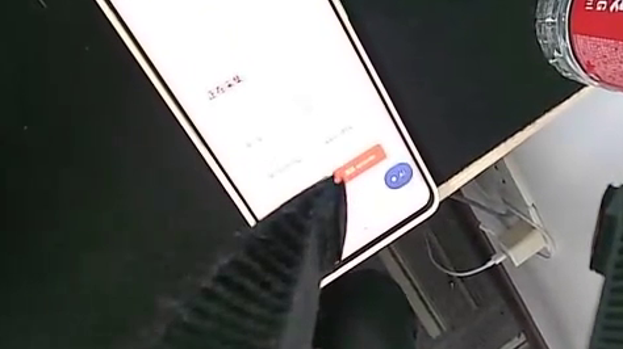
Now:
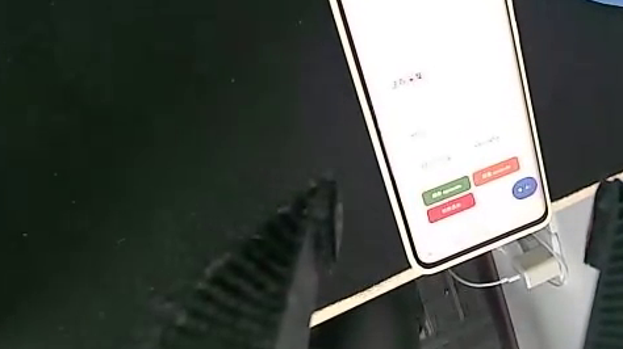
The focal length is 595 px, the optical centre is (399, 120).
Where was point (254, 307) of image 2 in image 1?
on the gripper
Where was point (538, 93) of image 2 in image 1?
[393, 71]
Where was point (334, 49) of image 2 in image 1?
[133, 69]
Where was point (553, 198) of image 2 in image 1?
[442, 178]
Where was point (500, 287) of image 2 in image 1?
[499, 269]
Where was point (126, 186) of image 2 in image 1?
out of view
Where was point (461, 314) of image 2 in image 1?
[473, 303]
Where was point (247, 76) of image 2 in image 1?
[34, 120]
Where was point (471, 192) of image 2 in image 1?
hidden
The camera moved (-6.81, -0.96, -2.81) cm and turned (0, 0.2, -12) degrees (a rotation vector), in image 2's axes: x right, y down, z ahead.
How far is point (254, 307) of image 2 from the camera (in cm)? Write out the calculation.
Match in image 1: it moves with the camera, so can't triangulate
Depth by eye ≈ 9.6 cm
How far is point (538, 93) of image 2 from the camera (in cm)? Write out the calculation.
Match in image 1: (393, 71)
Lens distortion: small
Without the rotation = (393, 71) rotated by (0, -0.2, 12) degrees = (401, 71)
Parallax in x = 401 − 538 = -137 px
Pixels from centre = 401 − 399 = 2 px
Depth = (focal length × move right − pixels from centre × move ahead) ÷ parallax = (595 × (-6.81) − 2 × (-2.81)) ÷ (-137) = (-4051.95 − (-5.62)) ÷ (-137) = -4046.33 ÷ (-137) = 29.5 cm
